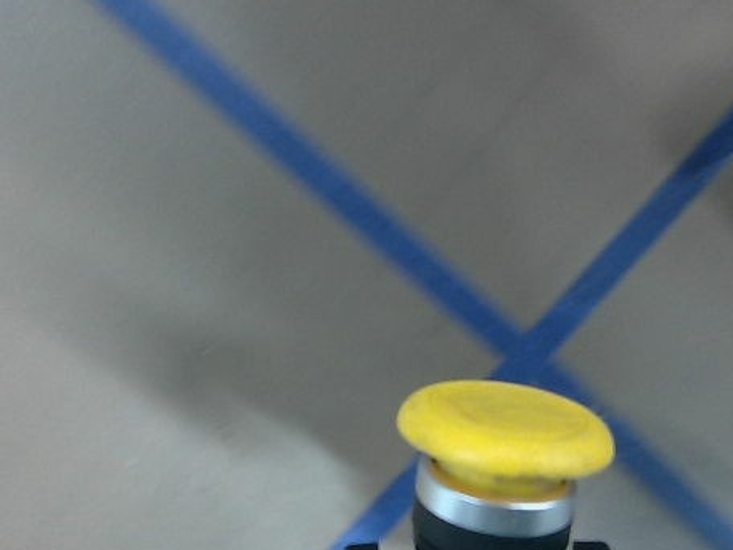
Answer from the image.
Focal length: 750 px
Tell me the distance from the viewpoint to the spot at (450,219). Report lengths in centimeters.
The depth is 20.8 centimeters.
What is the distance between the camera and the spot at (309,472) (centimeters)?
The depth is 21.4 centimeters.
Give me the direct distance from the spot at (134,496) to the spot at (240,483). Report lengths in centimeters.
Estimated: 3.0 centimeters.
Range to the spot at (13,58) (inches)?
8.1 inches from the camera.
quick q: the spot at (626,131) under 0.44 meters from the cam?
yes
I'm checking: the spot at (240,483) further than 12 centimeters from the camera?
yes
